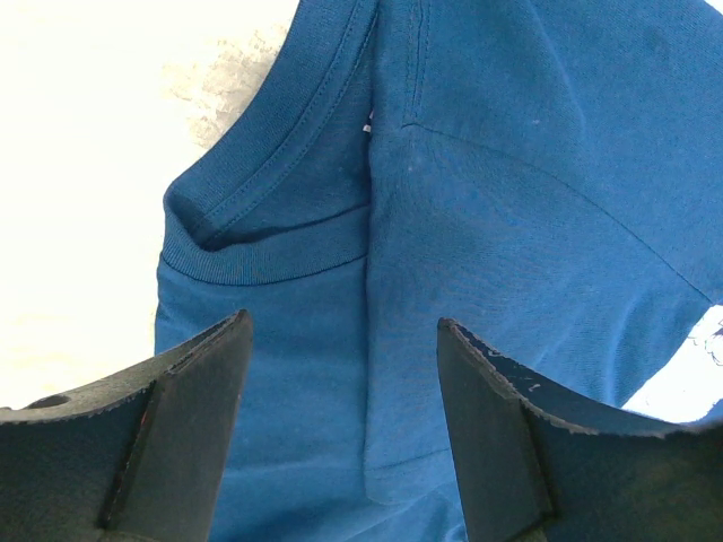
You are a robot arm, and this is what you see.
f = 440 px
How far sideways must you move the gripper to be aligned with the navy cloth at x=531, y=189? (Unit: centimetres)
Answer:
8.2 centimetres to the right.
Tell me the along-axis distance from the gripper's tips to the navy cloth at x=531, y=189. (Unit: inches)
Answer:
~3.0 inches.
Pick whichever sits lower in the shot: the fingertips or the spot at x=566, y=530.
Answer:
The spot at x=566, y=530.
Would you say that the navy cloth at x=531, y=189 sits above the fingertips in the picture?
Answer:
Yes.
